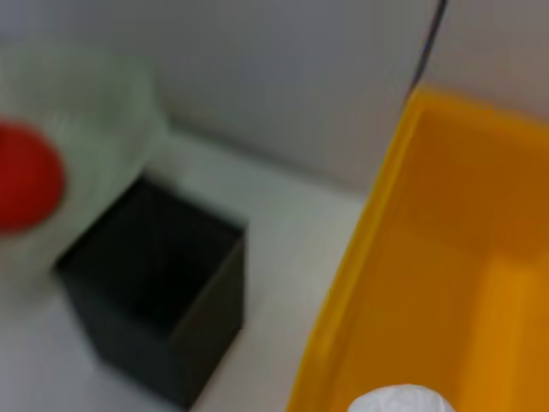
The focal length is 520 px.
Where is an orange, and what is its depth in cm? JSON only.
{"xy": [27, 177], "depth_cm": 37.1}
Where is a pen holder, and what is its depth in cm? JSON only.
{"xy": [159, 300], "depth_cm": 35.6}
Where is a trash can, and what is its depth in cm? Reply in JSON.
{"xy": [447, 257], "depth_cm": 39.3}
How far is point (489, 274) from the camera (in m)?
0.387
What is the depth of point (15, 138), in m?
0.367
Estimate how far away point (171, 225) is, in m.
0.320
